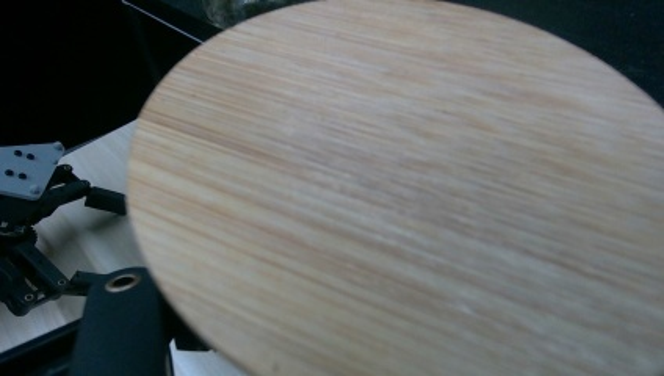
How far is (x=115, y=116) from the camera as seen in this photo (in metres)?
1.18

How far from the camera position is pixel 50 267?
10.53 inches

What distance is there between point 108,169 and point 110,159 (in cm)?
2.1

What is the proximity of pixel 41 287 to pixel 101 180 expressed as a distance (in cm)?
17.0

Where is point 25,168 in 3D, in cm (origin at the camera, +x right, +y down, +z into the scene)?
(-22.4, -1.4, 24.7)

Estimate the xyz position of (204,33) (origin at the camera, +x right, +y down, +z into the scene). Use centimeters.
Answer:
(-7.1, -8.6, 18.9)

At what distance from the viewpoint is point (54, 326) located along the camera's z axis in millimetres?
291

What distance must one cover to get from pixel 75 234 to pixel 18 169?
0.13m

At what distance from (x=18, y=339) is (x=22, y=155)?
0.16 meters

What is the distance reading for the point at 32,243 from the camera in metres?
0.27

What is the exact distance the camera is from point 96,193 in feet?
1.11

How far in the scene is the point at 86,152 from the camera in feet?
1.42

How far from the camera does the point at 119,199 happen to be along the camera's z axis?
353 mm

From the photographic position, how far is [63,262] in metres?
0.33

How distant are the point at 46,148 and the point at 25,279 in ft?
0.34

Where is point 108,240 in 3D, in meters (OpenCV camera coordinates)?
(-0.228, 0.054, 0.346)

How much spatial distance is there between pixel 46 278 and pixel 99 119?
3.634ft

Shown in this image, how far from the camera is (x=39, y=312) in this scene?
11.78 inches
